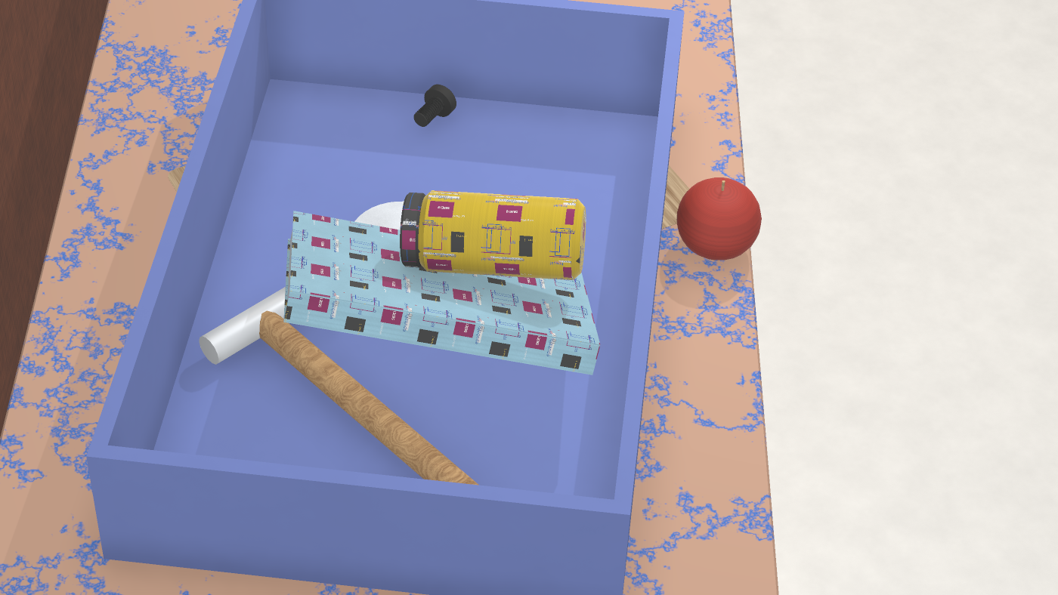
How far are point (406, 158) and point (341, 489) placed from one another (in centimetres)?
50.5

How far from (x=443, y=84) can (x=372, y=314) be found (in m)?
0.426

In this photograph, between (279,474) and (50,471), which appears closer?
(279,474)

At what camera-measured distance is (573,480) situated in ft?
5.805

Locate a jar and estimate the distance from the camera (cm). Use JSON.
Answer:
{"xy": [493, 234], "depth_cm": 177.0}

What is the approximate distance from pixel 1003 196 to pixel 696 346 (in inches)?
54.14

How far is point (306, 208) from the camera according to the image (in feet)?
6.523

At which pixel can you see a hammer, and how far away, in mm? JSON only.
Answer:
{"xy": [330, 383], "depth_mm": 1801}

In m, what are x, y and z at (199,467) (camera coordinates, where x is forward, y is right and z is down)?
(1.614, -0.241, 0.124)

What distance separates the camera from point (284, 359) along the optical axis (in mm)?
1854

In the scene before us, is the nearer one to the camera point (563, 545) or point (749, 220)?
point (563, 545)

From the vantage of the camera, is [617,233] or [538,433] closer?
[538,433]

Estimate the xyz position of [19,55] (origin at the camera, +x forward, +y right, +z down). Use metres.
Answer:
(2.194, -0.506, -0.240)

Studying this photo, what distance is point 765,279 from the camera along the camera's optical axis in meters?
3.004

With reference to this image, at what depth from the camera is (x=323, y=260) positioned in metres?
1.788

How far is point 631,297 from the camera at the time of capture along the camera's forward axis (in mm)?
1919

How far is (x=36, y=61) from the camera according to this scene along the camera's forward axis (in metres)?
2.275

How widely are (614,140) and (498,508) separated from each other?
559 millimetres

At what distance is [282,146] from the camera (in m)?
2.046
